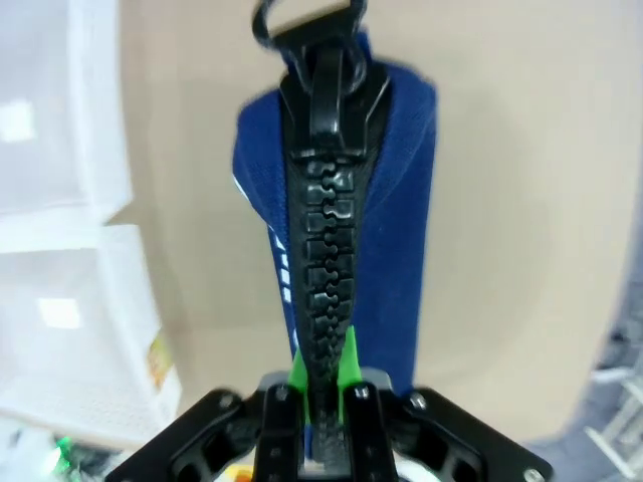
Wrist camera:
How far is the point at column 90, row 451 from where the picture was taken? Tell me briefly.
Looks like 582 mm.
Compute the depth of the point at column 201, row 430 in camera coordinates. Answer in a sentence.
The point at column 201, row 430 sits about 88 mm away.
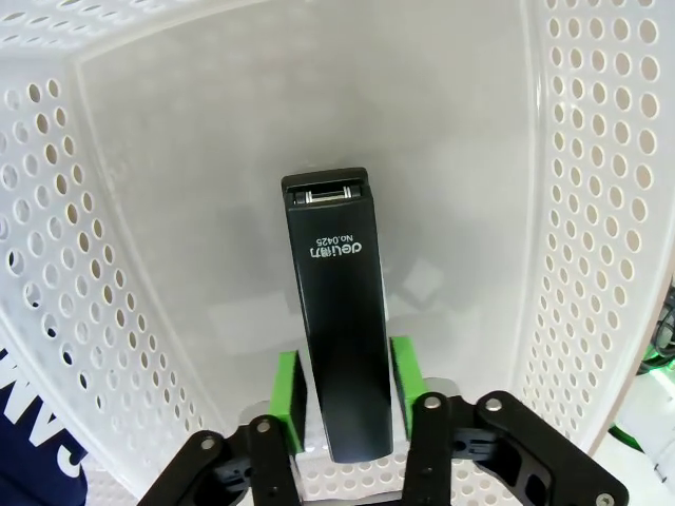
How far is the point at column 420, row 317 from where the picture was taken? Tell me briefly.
Looks like 185 mm.
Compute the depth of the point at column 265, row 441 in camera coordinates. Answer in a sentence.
The point at column 265, row 441 sits about 97 mm away.
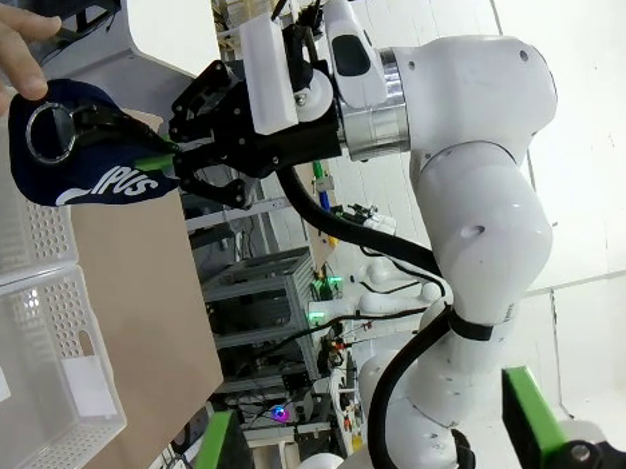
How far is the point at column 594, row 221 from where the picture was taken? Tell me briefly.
Looks like 3413 mm.
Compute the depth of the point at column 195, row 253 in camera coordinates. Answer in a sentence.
The point at column 195, row 253 sits about 2877 mm away.
